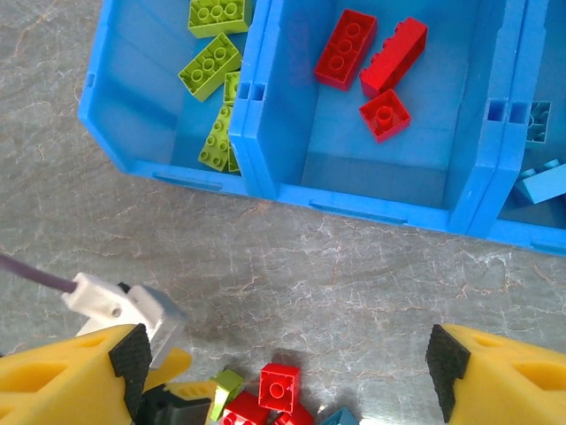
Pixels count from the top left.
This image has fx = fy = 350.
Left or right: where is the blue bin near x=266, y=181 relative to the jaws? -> Left, that's it.
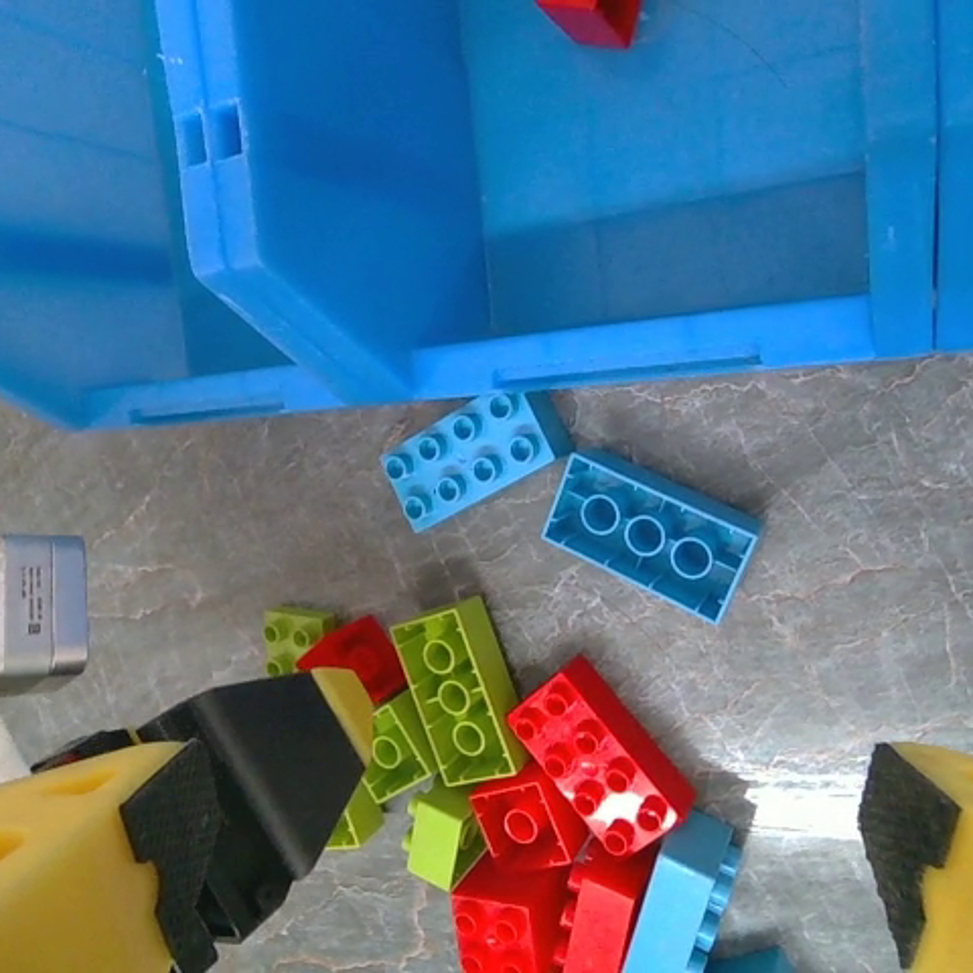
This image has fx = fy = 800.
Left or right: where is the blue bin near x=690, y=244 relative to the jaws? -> Right, that's it.
